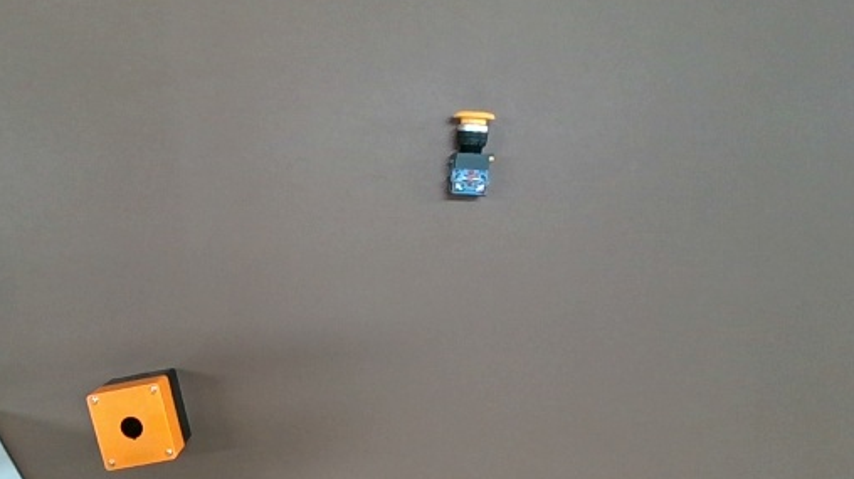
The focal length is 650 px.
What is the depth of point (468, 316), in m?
0.664
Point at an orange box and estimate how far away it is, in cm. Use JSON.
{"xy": [138, 410], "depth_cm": 61.9}
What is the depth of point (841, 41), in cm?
61.1
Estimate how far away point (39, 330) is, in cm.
66.8
